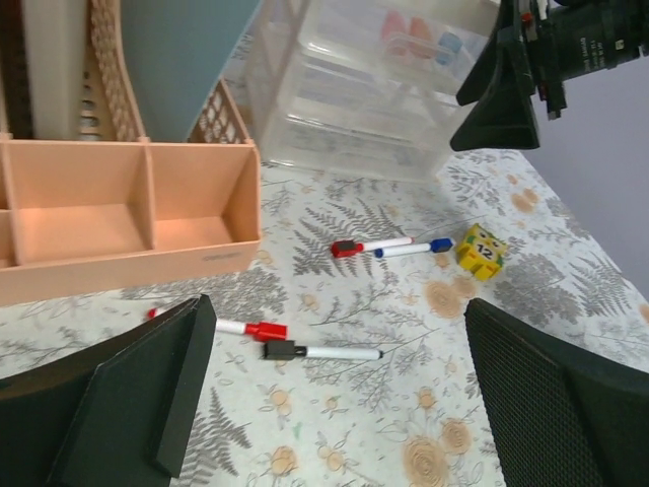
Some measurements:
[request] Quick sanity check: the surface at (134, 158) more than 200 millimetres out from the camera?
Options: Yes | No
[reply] Yes
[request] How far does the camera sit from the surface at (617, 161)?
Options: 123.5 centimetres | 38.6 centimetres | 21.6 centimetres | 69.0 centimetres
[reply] 69.0 centimetres
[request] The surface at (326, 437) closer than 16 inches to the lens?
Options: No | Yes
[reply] Yes
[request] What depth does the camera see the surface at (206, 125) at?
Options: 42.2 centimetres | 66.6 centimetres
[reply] 42.2 centimetres
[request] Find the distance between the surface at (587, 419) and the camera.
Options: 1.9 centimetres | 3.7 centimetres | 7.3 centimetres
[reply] 7.3 centimetres
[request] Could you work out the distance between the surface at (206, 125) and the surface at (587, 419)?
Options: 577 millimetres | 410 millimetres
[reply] 410 millimetres
